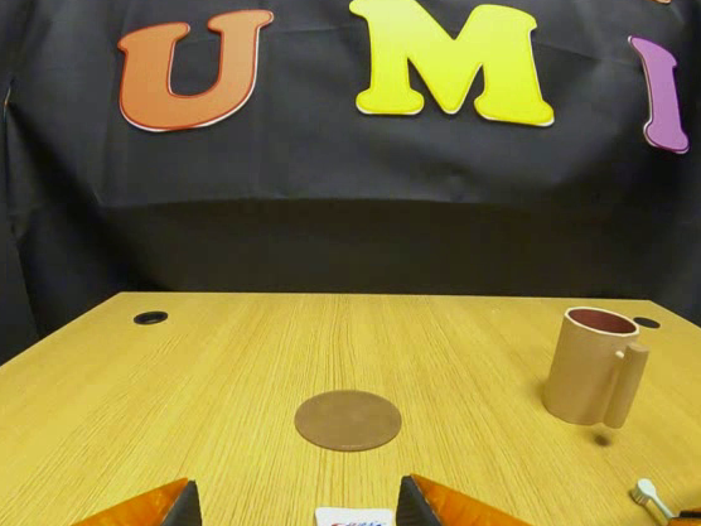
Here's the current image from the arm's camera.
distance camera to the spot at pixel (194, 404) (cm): 30
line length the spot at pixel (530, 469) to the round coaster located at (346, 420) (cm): 15
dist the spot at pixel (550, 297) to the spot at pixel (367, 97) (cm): 49
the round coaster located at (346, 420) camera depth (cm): 29
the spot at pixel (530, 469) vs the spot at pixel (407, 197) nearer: spot at pixel (530, 469)
